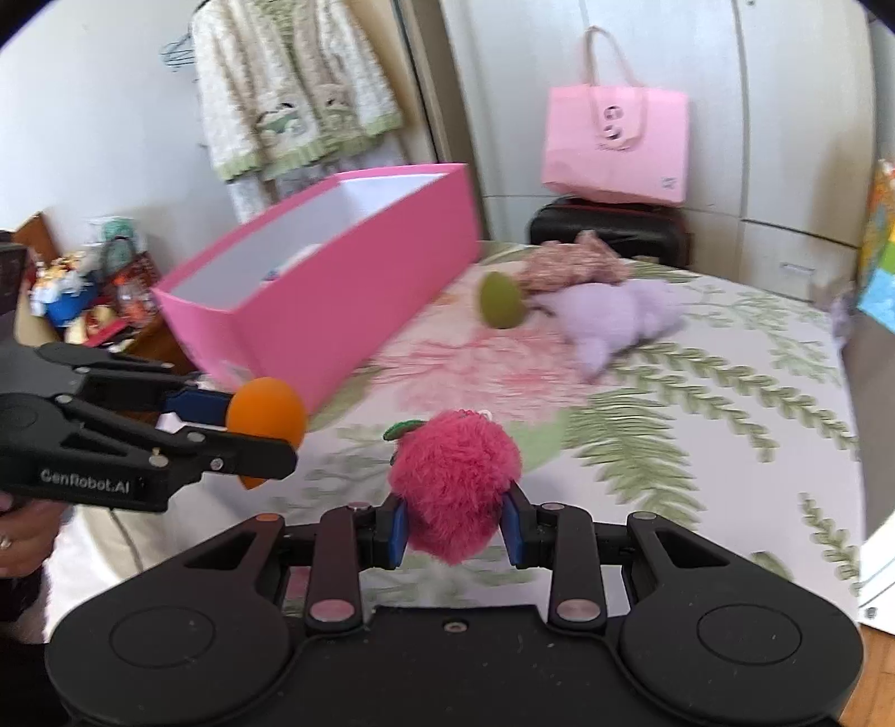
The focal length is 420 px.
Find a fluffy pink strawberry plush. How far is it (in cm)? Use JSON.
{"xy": [455, 463], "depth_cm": 11.9}
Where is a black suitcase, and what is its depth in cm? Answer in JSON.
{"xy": [654, 233], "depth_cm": 72.8}
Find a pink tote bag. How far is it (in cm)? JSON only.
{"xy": [616, 142], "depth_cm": 70.5}
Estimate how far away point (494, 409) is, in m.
0.282
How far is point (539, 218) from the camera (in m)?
0.857
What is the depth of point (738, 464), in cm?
20.6
